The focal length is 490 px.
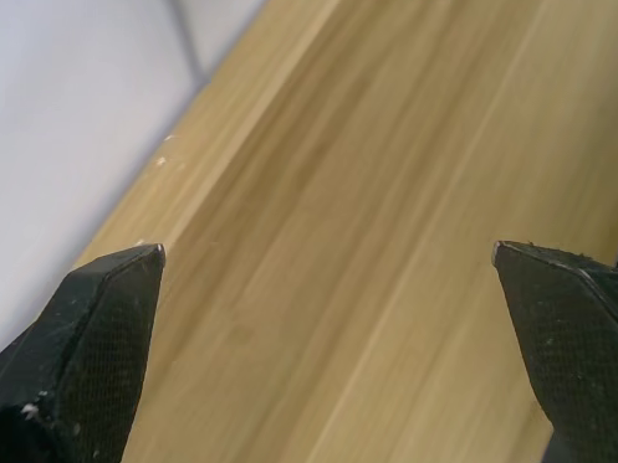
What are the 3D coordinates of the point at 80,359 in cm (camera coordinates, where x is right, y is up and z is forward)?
(-3.0, -1.7, 6.4)

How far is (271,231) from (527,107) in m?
0.191

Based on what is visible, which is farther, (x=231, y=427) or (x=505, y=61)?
(x=505, y=61)

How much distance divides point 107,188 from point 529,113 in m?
0.289

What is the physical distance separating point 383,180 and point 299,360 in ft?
0.420

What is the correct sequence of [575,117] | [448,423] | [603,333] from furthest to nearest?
1. [575,117]
2. [448,423]
3. [603,333]

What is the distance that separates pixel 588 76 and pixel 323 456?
0.298 m

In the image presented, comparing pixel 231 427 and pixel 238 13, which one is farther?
pixel 238 13

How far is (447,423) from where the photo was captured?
0.884ft

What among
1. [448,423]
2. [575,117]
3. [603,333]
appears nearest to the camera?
[603,333]

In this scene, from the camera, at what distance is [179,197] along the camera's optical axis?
13.73 inches

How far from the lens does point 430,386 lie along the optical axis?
278 mm

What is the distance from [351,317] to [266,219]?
0.285ft

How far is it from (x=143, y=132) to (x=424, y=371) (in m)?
0.242

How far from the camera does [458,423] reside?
10.58 inches

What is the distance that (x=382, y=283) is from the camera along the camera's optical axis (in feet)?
0.994

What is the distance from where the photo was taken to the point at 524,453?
0.259 metres

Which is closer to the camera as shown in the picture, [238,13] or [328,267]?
[328,267]

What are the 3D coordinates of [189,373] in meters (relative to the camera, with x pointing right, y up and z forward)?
(-0.073, -0.086, 0.301)

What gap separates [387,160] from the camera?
334 millimetres

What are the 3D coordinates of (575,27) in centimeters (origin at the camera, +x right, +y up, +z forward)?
(19.0, 14.6, 35.4)

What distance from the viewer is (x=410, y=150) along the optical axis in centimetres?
33.4

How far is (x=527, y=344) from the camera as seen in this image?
0.304 ft
